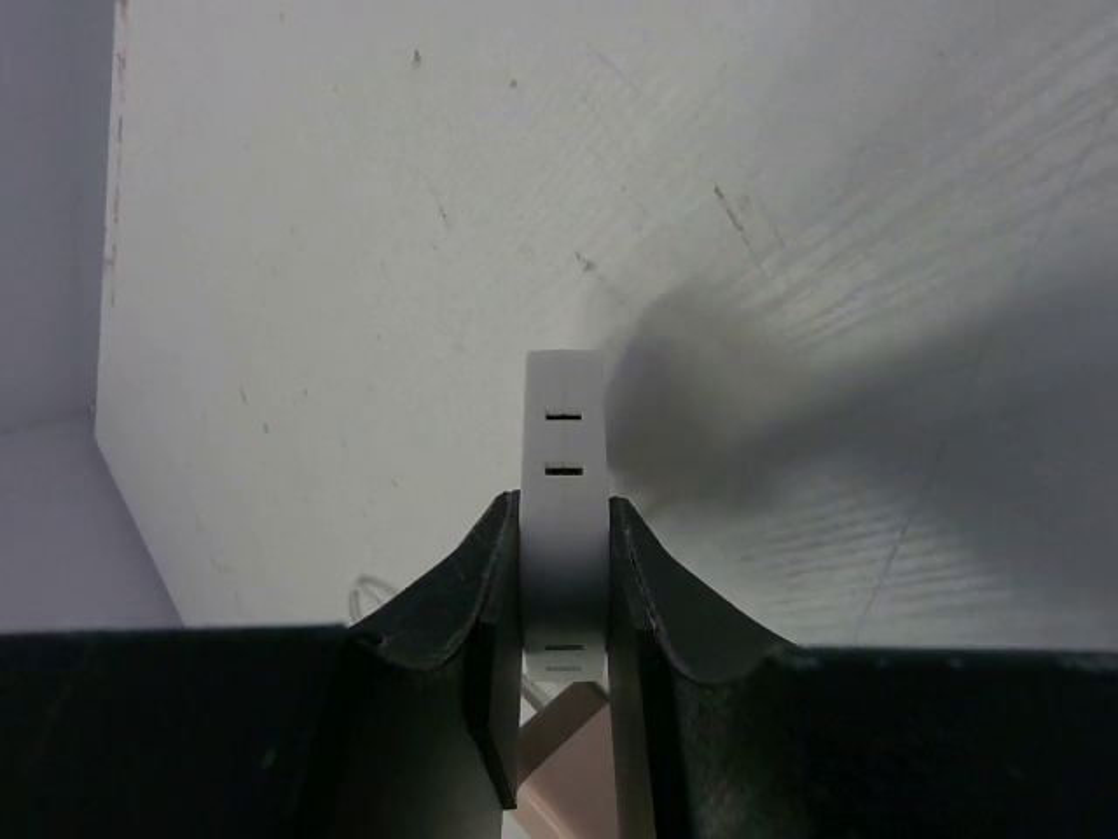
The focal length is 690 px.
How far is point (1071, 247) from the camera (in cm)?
10.2
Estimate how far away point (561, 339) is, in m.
0.186
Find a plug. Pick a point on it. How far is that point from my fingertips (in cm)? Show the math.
Where the fingertips would meet: pixel (566, 513), depth ≈ 14.9 cm
Plug: pixel (563, 439), depth ≈ 13.2 cm
Ahead = object depth − fingertip depth = 13.2 − 14.9 = -1.7 cm
Right of the fingertips ≈ 0.0 cm
Down from the fingertips ≈ -1.6 cm
Total distance = √(ahead² + right² + down²) = √((-1.7)² + 0.0² + (-1.6)²) = 2.3 cm
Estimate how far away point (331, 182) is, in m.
0.243
